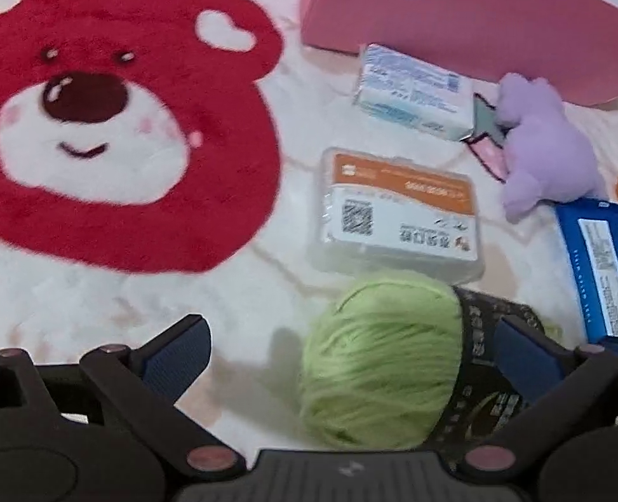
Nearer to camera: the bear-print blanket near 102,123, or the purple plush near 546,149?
the bear-print blanket

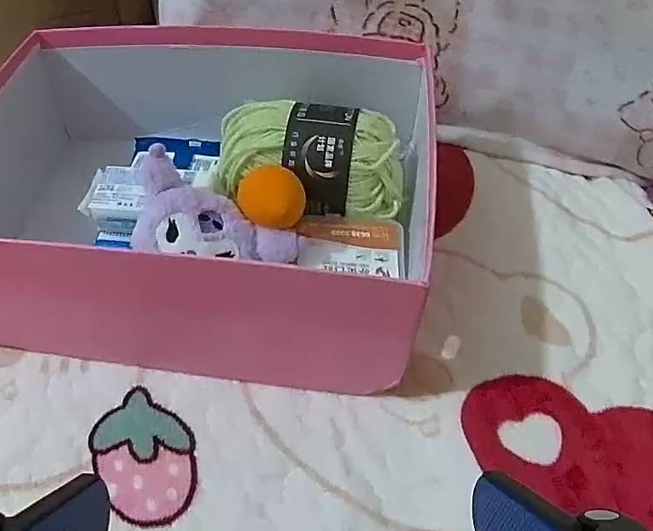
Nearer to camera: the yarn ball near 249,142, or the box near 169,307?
the box

